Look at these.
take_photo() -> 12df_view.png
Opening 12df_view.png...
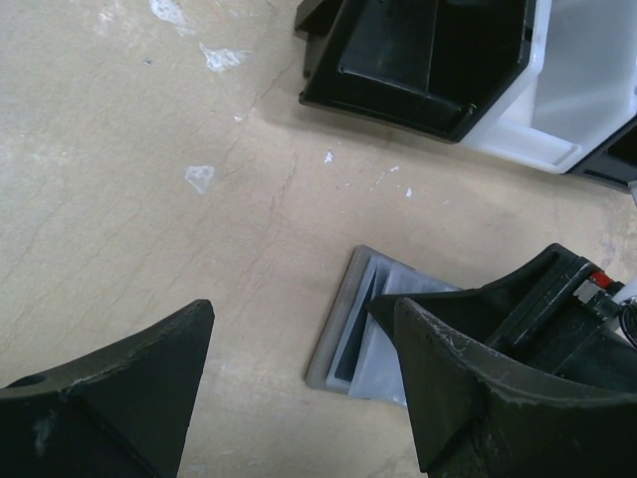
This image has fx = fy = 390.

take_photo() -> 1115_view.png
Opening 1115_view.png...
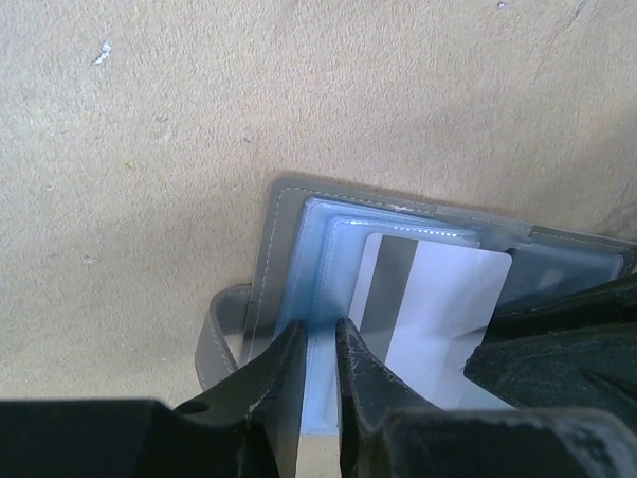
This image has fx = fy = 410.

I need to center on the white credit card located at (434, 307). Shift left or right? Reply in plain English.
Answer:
Right, that's it.
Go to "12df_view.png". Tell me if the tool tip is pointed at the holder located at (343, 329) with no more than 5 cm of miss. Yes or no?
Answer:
no
